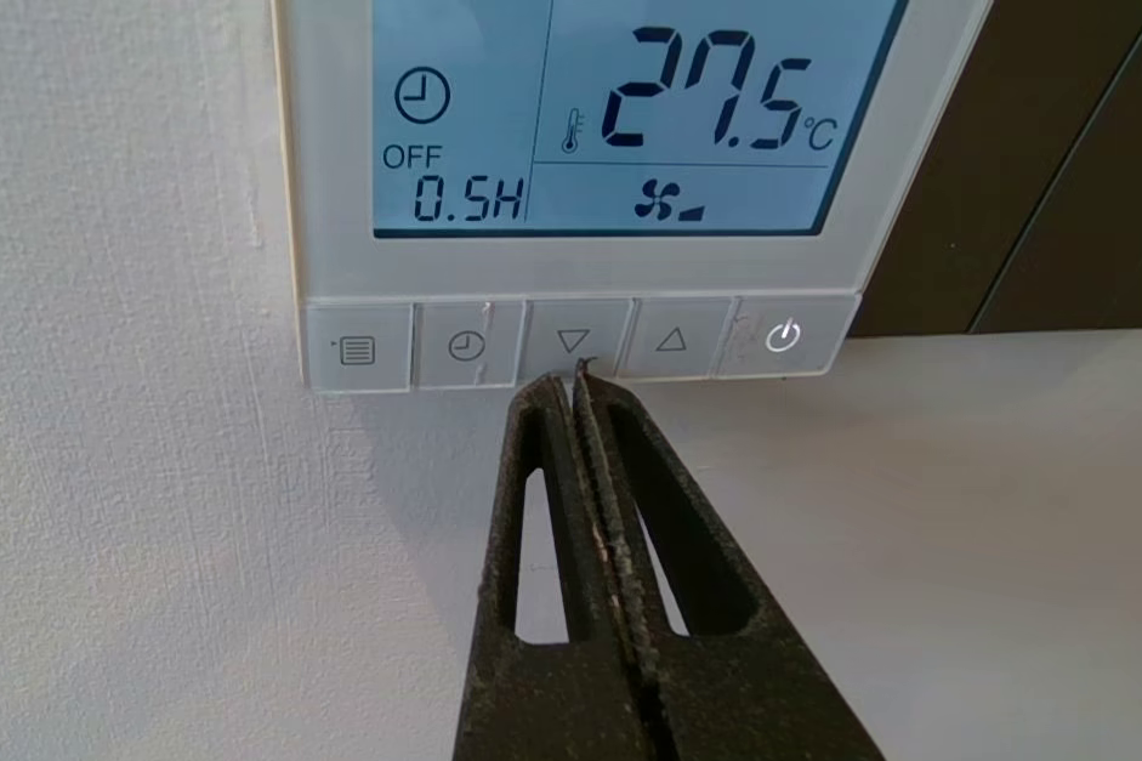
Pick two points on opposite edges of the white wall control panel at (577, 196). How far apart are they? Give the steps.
True size ≈ 8.8 cm
Opposite edges: (289, 196), (904, 196)
Apparent size = 904 - 289 = 615 px
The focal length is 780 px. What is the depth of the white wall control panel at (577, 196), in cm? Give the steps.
Distance = focal length * true size / apparent size = 780 * 8.8 / 615 = 11.2 cm
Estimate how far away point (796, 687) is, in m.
0.08
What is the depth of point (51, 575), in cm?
15.4
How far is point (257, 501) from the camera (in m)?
0.15
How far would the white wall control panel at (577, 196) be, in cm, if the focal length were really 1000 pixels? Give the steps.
Distance = focal length * true size / apparent size = 1000 * 8.8 / 615 = 14.3 cm
